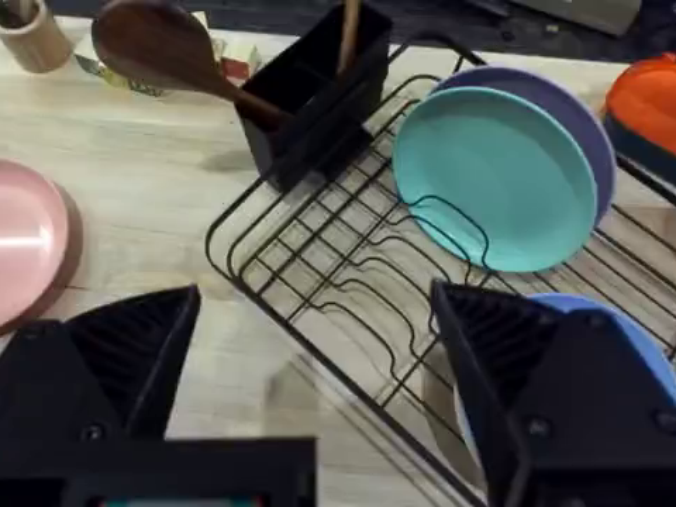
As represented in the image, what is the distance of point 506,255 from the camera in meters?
0.471

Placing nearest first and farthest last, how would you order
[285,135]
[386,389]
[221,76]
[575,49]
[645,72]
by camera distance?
1. [221,76]
2. [285,135]
3. [386,389]
4. [645,72]
5. [575,49]

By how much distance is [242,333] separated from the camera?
467 millimetres

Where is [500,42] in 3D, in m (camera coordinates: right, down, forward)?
(0.534, -0.696, 1.722)

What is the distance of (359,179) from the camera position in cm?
52.5

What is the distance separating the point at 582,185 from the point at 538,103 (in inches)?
2.69

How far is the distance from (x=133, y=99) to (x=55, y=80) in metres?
0.090

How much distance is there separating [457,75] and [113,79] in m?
0.360

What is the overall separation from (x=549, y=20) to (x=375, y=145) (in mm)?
1553

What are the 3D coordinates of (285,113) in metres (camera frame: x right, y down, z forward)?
(-0.045, -0.118, 0.431)

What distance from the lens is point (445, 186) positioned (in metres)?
0.476

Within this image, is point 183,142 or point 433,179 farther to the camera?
point 183,142

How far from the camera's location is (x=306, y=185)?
0.521m

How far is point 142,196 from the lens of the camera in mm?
505

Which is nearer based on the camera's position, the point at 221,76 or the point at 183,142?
the point at 221,76

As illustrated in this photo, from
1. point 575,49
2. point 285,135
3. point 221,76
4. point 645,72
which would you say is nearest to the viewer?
point 221,76

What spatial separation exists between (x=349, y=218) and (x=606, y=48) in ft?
5.363

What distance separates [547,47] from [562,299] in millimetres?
1553

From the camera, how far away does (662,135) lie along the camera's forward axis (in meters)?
0.524

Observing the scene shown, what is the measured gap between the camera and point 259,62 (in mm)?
561

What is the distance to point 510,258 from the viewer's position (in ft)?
1.538

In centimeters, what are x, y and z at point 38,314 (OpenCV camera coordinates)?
(-27.5, 5.6, 45.8)

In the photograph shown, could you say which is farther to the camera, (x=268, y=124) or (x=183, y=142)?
(x=183, y=142)
